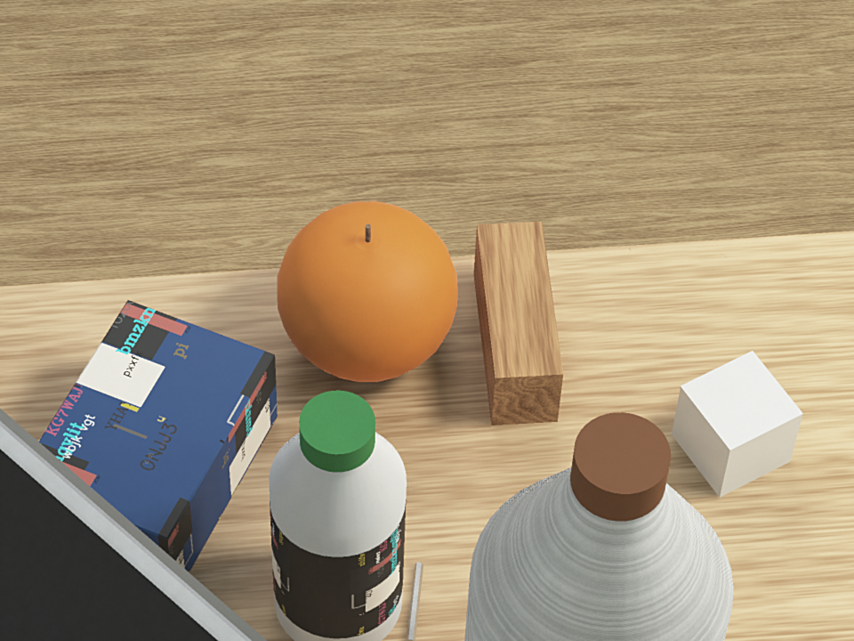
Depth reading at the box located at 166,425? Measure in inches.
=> Roughly 43.1 inches
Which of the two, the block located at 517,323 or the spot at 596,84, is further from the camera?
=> The spot at 596,84
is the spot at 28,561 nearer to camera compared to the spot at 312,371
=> Yep
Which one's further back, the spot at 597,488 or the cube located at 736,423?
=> The cube located at 736,423
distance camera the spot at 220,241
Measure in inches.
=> Roughly 89.7 inches
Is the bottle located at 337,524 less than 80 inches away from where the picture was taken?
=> Yep
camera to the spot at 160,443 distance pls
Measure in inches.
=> Roughly 42.9 inches
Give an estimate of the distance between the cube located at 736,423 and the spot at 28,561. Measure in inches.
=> Roughly 13.1 inches
